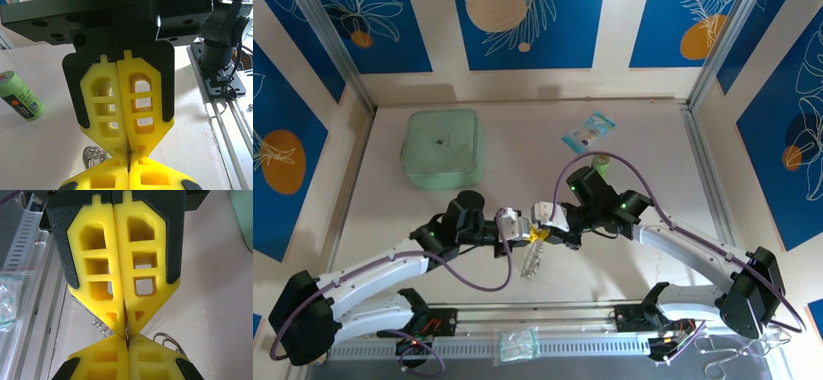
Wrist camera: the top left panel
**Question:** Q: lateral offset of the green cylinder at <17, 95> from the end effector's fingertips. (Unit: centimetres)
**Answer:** Roughly 21.8 centimetres to the left.

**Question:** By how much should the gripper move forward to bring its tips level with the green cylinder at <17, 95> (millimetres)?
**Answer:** That'd be 227 millimetres.

